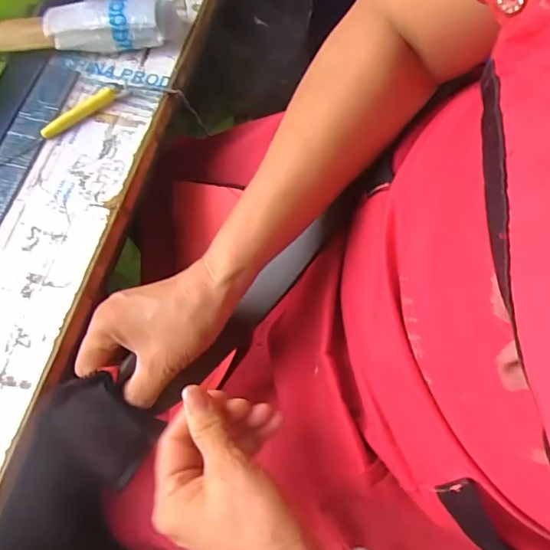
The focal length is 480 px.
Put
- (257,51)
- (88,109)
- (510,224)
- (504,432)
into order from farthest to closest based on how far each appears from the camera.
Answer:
(257,51)
(88,109)
(504,432)
(510,224)

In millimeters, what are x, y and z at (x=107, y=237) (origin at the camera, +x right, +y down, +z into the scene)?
(-140, -31, 399)

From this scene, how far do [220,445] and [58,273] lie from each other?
20.2cm

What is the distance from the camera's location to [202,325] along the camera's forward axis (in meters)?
0.317

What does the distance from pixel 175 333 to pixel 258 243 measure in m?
0.080

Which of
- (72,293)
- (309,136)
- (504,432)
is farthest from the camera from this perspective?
(72,293)

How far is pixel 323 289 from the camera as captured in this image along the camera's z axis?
37.0cm

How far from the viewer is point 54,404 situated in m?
0.330

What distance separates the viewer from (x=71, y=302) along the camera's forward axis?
37.3 centimetres

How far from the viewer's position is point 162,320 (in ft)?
1.025

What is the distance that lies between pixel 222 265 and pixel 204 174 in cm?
19.7

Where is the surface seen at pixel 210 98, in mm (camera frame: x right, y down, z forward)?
(-117, -319, 861)

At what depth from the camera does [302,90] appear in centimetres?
32.7

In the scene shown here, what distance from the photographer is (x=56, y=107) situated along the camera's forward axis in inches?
17.21

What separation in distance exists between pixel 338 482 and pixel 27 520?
2.260 feet

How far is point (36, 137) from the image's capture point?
16.81 inches

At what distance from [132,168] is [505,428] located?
13.50 inches

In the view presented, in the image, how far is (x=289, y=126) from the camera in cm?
32.3

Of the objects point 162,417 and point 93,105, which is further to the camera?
point 93,105

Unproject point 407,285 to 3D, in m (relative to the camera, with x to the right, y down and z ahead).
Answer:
(0.081, 0.006, 0.290)

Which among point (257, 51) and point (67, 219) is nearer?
point (67, 219)

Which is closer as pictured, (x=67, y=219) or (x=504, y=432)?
(x=504, y=432)

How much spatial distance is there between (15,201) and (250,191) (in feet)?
0.718
